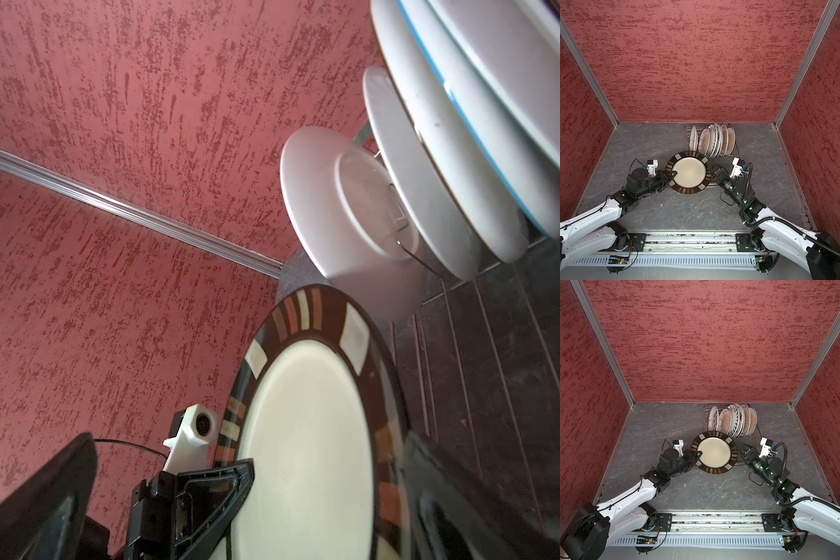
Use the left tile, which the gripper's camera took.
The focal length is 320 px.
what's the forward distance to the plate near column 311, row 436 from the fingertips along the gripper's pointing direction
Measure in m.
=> 0.066 m in the pointing direction.
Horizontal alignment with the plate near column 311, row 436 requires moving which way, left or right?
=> Right, judging by the image.
